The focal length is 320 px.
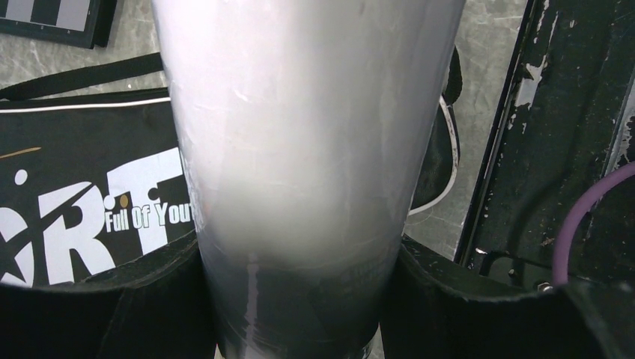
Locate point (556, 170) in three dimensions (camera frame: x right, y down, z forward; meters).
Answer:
(0.162, -0.008, 0.216)

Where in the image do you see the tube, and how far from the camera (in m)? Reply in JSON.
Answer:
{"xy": [308, 149], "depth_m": 0.059}

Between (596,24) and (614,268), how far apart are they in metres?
0.160

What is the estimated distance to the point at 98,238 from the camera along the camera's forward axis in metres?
0.300

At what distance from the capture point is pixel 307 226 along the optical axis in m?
0.067

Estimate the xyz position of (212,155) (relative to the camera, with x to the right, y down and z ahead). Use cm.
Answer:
(-2.1, -0.5, 6.4)

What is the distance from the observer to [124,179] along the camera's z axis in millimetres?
294

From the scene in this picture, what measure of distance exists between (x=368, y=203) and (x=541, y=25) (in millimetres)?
240

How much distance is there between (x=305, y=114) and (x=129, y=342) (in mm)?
57

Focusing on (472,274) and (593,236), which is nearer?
(472,274)

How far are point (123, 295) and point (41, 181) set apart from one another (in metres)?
0.355

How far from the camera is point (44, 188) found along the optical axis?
0.320m

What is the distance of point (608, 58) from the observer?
210 millimetres

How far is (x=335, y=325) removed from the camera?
3.33 inches

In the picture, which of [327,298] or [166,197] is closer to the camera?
[327,298]

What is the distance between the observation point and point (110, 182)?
29.9 centimetres

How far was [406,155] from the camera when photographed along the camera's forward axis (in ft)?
0.219

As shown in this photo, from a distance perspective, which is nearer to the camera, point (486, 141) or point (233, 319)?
point (233, 319)
